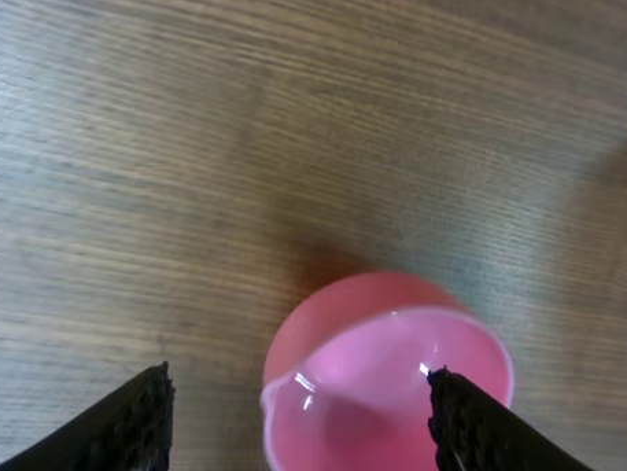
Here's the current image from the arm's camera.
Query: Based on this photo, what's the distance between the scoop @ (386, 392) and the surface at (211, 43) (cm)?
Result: Roughly 12.7 centimeters in a straight line.
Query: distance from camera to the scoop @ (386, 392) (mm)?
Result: Approximately 154 millimeters.
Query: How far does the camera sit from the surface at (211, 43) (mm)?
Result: 132 millimeters.
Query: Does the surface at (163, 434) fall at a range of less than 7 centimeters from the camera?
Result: no
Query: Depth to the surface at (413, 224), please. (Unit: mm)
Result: 160 millimeters or so.
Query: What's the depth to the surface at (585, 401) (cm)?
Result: Roughly 19.9 centimeters.
